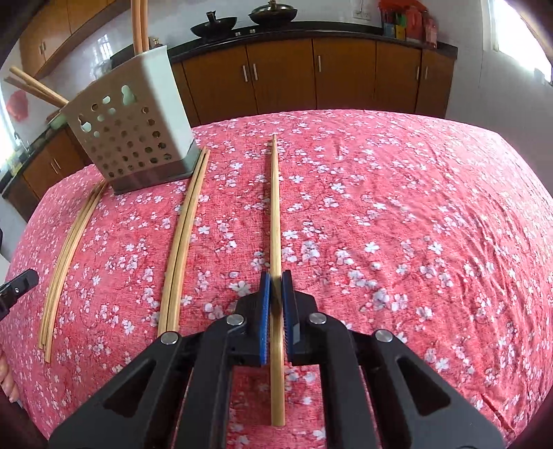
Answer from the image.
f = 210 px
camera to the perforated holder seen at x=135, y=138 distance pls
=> roughly 17.1 cm
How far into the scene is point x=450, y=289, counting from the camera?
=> roughly 10.7 cm
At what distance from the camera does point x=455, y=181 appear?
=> roughly 17.3 cm
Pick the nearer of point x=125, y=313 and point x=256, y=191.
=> point x=125, y=313
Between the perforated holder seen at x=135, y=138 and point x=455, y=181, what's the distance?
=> roughly 34.7 cm
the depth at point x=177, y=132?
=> roughly 18.5 cm
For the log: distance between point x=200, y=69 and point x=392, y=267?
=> roughly 134.1 cm
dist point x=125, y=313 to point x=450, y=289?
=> roughly 23.9 cm
